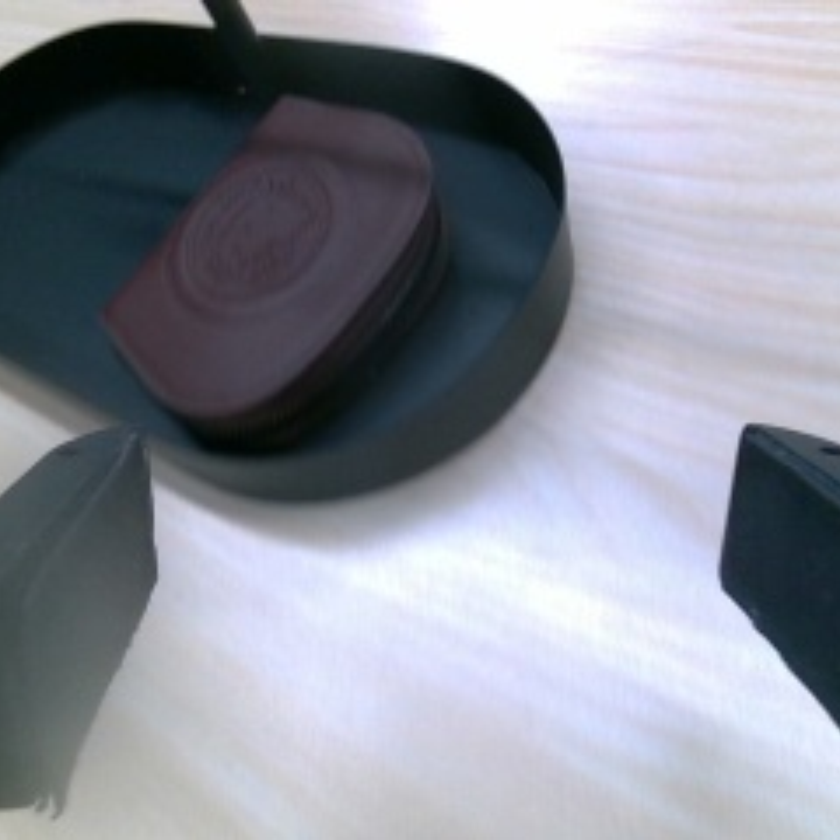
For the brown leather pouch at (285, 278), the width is 10.6 cm.
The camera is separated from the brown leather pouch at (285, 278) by 21.5 cm.
